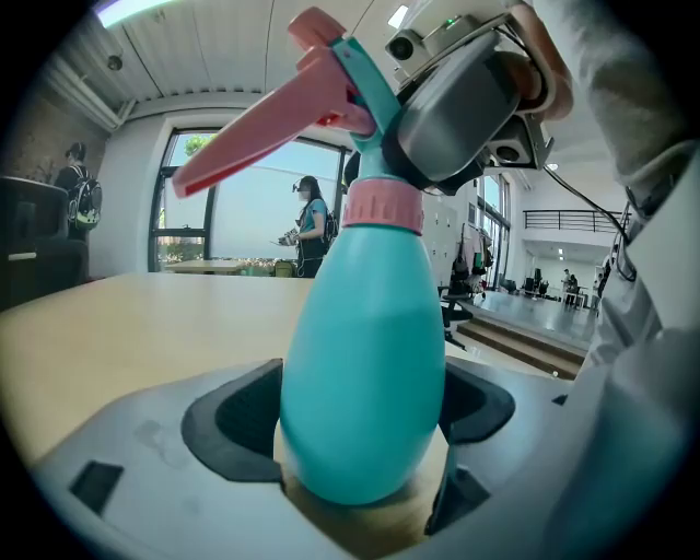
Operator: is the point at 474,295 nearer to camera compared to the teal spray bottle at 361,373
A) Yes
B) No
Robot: B
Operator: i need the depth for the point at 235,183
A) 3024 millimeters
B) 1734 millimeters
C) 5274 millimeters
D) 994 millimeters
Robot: B
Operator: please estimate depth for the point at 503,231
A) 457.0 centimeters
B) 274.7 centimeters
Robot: A
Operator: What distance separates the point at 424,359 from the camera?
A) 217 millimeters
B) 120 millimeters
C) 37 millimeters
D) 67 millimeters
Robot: D
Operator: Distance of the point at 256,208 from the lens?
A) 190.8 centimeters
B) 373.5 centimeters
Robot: A
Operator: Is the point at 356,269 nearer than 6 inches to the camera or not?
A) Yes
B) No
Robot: A
